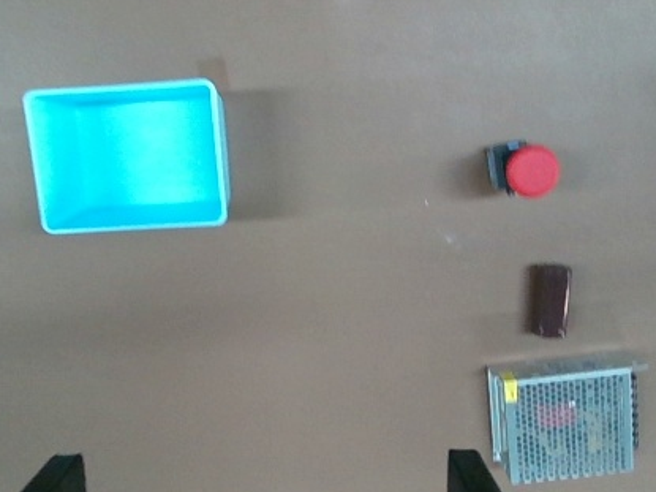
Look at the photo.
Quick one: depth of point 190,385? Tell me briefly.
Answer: Roughly 22.6 in.
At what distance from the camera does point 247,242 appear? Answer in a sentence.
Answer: It's about 21.4 in away.
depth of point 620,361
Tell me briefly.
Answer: Approximately 22.1 in.
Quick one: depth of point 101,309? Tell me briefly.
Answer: Depth: 21.9 in.
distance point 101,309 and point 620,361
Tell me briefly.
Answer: approx 18.6 in
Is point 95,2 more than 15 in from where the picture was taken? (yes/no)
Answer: Yes.
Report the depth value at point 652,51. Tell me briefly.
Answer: Depth: 20.1 in.
